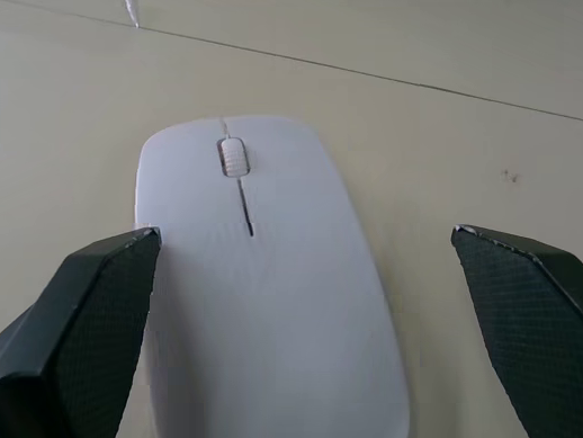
> Judging from the image, how far is the mouse @ (x=266, y=306) from the surface at (x=450, y=396)? Roughly is fine. Don't guess: give "missing" if it isn't shown.
5 cm
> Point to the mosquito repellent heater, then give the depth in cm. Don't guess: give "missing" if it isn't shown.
missing
